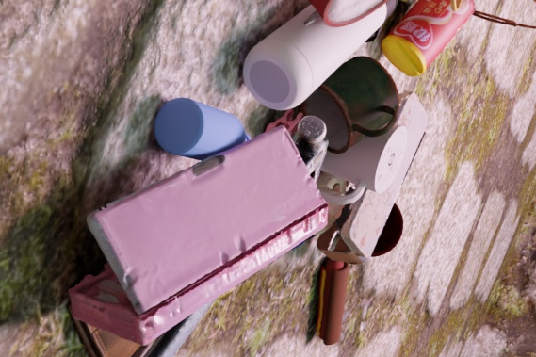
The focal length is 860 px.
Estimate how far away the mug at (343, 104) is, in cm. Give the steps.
Opposite edges: (327, 137), (396, 84)
Actual size ≈ 9.3 cm
Apparent size = √((396 − 327)² + (137 − 84)²) = 87 px
Depth = focal length × actual size ÷ apparent size = 860 × 9.3 ÷ 87 = 91.9 cm
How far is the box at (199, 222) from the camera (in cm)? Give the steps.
Opposite edges: (70, 307), (316, 182)
Actual size ≈ 22.8 cm
Apparent size = √((316 − 70)² + (307 − 182)²) = 276 px
Depth = focal length × actual size ÷ apparent size = 860 × 22.8 ÷ 276 = 71.0 cm
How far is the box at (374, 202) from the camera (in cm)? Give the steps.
Opposite edges: (410, 93), (339, 259)
Actual size ≈ 23.1 cm
Apparent size = √((410 − 339)² + (259 − 93)²) = 181 px
Depth = focal length × actual size ÷ apparent size = 860 × 23.1 ÷ 181 = 109.8 cm
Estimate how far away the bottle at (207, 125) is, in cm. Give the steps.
Opposite edges: (158, 108), (249, 139)
Actual size ≈ 8.4 cm
Apparent size = √((249 − 158)² + (139 − 108)²) = 96 px
Depth = focal length × actual size ÷ apparent size = 860 × 8.4 ÷ 96 = 75.2 cm
